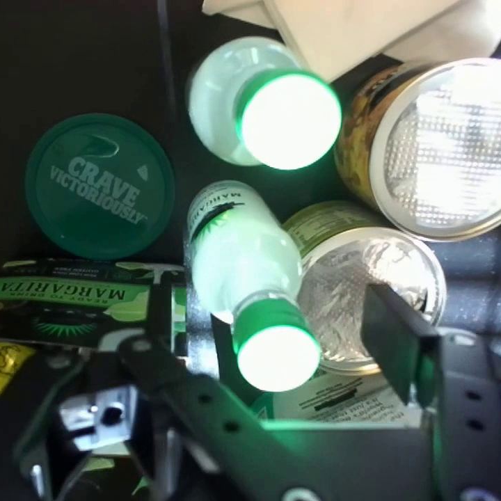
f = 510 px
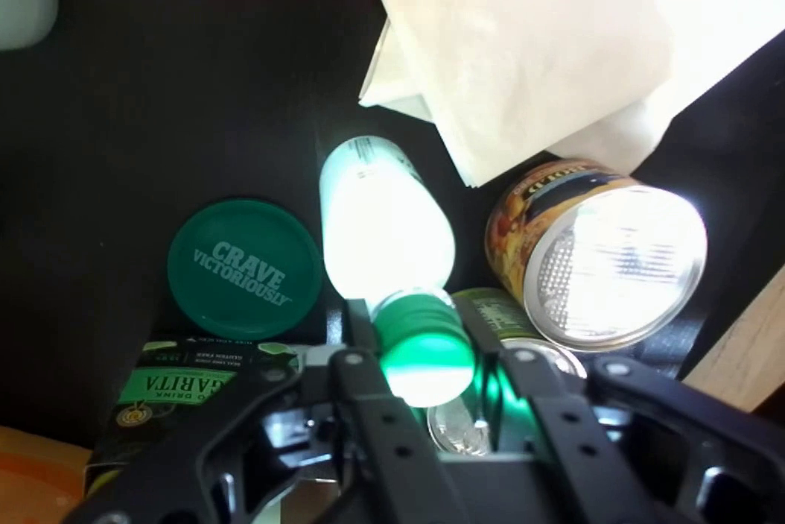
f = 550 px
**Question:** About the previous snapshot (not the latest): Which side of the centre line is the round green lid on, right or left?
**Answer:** left

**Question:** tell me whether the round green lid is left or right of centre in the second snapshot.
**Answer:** left

